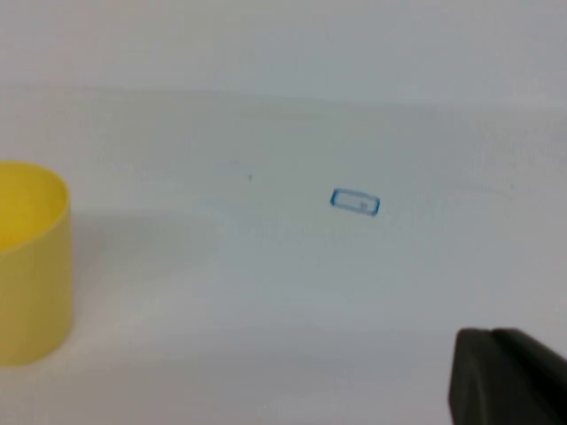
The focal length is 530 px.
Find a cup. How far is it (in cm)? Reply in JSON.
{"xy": [30, 266], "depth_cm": 25.6}
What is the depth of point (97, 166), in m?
0.446
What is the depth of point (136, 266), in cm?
35.7
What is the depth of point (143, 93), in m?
0.550
